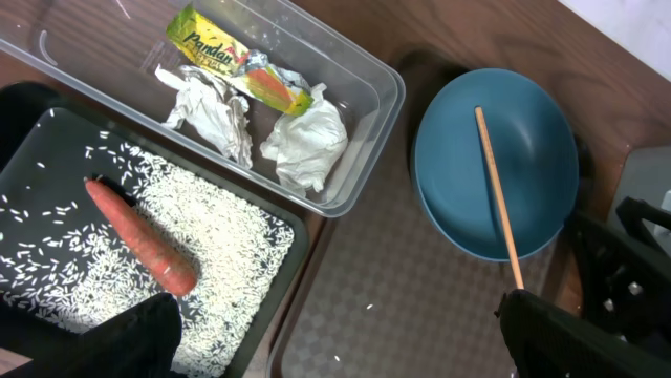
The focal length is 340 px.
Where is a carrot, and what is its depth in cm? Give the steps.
Pixel: (169, 267)
Opposite edges: (85, 183), (190, 289)
Span in pixels = sqrt((190 - 85)^2 + (289 - 183)^2) = 149 px
True span ≈ 12.8 cm
Distance from the camera = focal length * true span / span in pixels = 340 * 12.8 / 149 = 29.2 cm
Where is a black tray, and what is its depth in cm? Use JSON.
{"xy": [28, 100], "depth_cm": 27.4}
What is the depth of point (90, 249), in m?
0.298
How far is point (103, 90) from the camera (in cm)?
31.0
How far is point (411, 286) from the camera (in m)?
0.374
